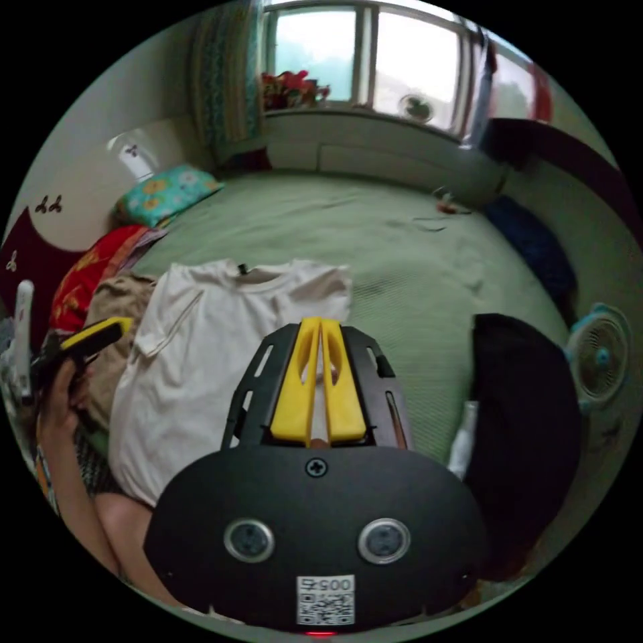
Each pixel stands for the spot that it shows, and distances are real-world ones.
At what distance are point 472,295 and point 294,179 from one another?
3.713ft

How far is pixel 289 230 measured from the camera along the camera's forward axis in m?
0.539

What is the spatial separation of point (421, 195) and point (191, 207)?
133.4 cm

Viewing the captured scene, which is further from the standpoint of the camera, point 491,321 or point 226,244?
point 226,244

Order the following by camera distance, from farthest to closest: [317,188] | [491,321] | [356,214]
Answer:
[317,188], [356,214], [491,321]

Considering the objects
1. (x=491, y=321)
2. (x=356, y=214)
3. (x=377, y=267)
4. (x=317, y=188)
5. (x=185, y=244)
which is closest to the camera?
(x=491, y=321)

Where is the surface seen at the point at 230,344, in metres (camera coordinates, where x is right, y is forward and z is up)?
(-0.172, 0.317, -0.033)

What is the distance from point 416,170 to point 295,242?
1.222m

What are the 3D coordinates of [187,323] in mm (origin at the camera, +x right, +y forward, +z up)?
(-289, 334, 6)

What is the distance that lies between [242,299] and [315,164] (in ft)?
4.320

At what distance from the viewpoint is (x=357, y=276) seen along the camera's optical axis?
42.1 centimetres

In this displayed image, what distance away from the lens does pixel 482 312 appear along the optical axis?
0.376 meters

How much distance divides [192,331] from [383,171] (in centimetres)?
148.0

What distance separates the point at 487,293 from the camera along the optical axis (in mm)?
421

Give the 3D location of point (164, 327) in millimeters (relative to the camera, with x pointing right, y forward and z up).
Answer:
(-344, 317, -1)

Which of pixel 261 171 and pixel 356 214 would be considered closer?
pixel 356 214

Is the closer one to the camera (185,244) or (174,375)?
(174,375)

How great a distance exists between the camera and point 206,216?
0.644m

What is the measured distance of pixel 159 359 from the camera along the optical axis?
11.24 inches

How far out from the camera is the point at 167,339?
309 millimetres

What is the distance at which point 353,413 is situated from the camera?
66mm

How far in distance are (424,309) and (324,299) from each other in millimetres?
220

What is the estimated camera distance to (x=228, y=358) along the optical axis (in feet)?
0.995
